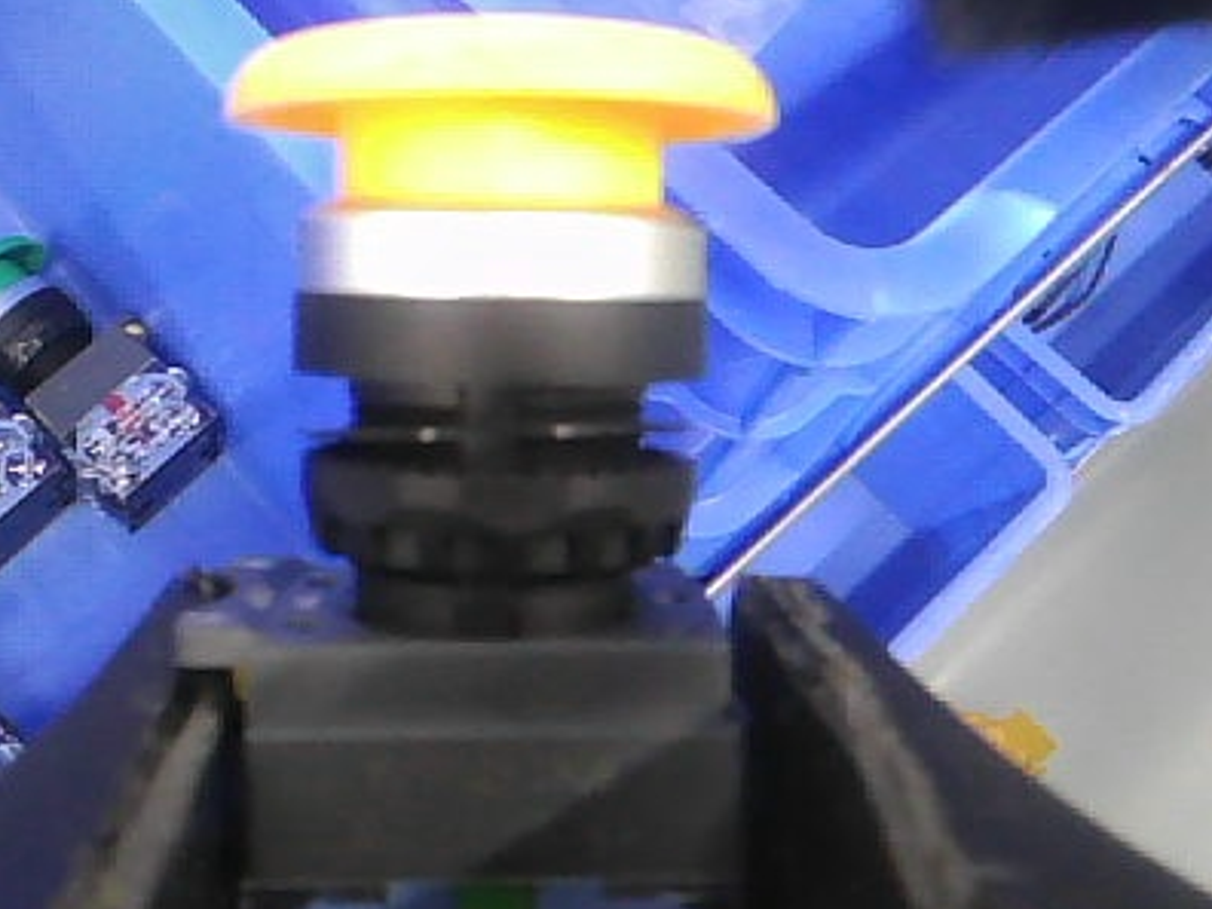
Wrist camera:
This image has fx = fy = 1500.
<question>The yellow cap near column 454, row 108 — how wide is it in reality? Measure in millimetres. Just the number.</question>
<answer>11</answer>
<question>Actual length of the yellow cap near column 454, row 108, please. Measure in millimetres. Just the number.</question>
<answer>32</answer>
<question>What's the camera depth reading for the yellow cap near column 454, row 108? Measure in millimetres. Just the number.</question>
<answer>85</answer>
